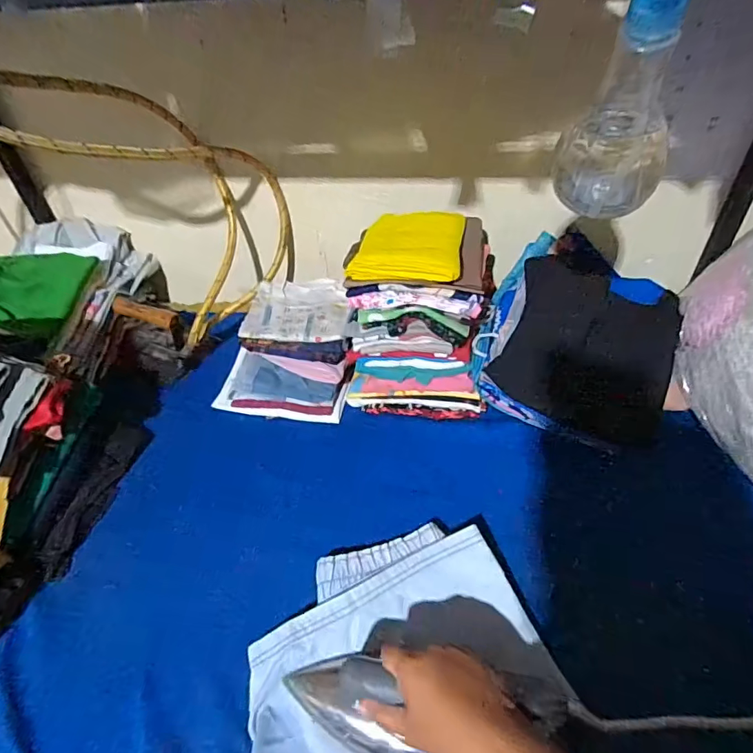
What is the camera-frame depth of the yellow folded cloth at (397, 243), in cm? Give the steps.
Opposite edges: (344, 265), (461, 264)
Actual size parallel to the image plane: about 16.3 cm
Apparent size = sqrt((461 - 344)^2 + (265 - 264)^2) = 117 px
Focal length: about 480 px
Depth = focal length * actual size / apparent size = 480 * 16.3 / 117 = 66.9 cm
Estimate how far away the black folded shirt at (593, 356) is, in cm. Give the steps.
Opposite edges: (486, 367), (660, 424)
Actual size parallel to the image plane: about 26.7 cm
Apparent size = sqrt((660 - 486)^2 + (424 - 367)^2) = 183 px
Depth = focal length * actual size / apparent size = 480 * 26.7 / 183 = 70.0 cm
